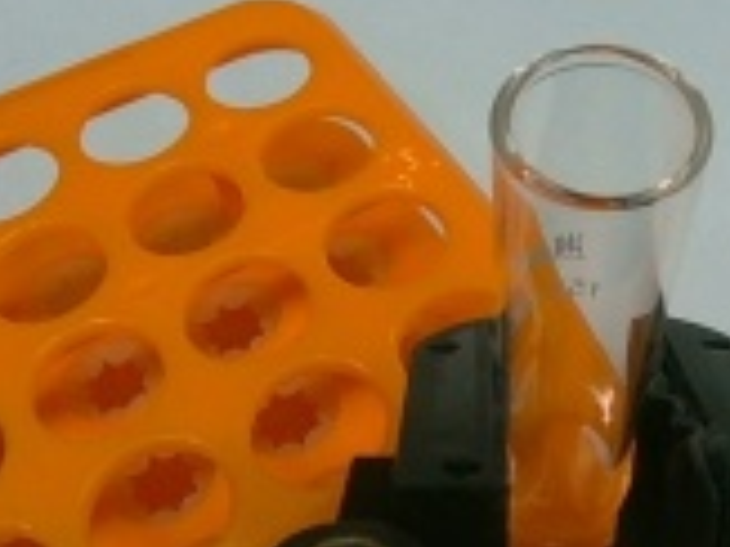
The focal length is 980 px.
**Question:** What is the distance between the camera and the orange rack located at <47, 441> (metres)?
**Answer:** 0.132

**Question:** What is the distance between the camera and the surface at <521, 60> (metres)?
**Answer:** 0.241

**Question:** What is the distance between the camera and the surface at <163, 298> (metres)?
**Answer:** 0.145

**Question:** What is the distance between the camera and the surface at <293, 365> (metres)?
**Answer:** 0.134

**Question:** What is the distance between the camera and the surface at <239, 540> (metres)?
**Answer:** 0.119

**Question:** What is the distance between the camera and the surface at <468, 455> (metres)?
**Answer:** 0.077

